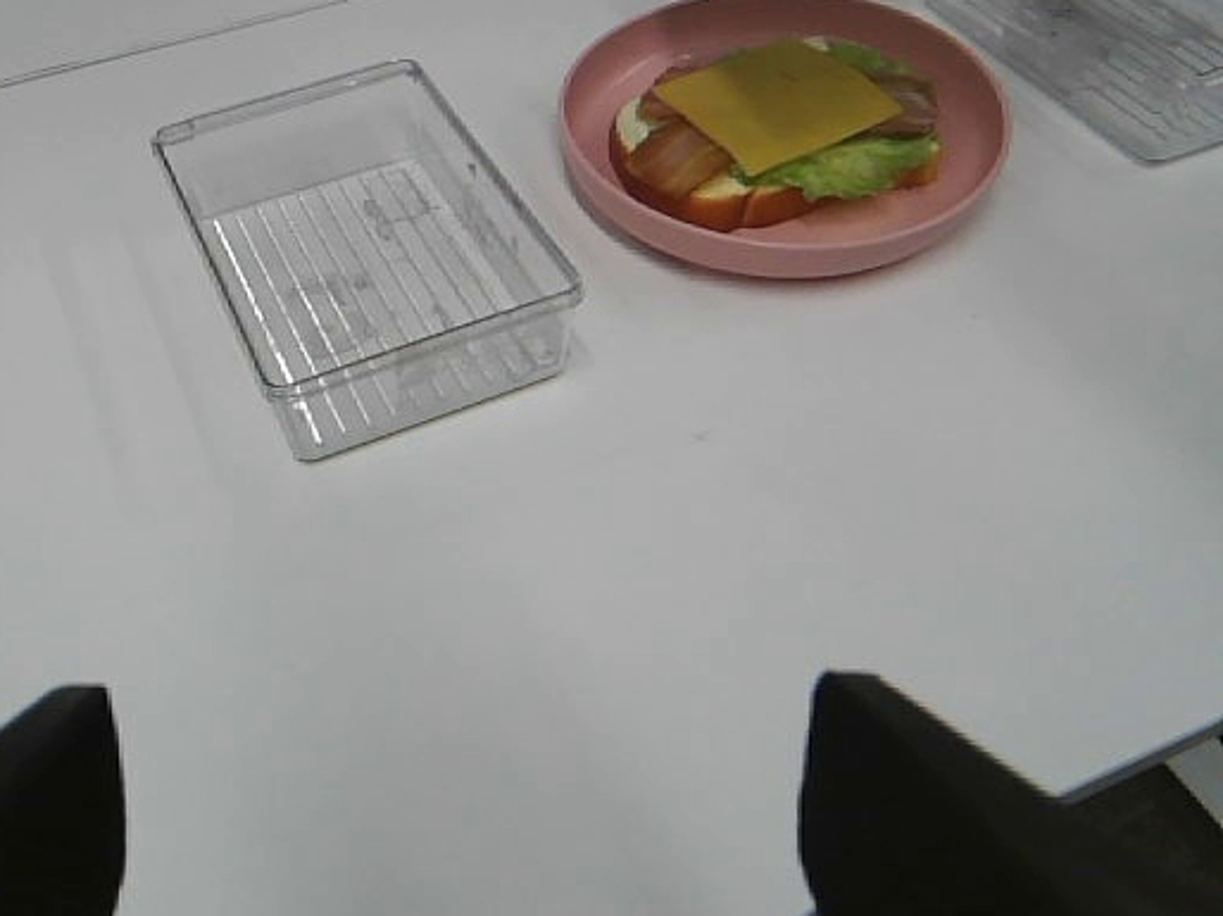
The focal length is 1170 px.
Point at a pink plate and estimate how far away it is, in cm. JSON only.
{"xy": [872, 231], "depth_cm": 53.5}
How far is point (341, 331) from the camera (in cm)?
52.1
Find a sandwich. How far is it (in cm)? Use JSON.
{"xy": [776, 129], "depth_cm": 54.2}
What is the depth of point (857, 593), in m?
0.417
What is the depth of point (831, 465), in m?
0.457
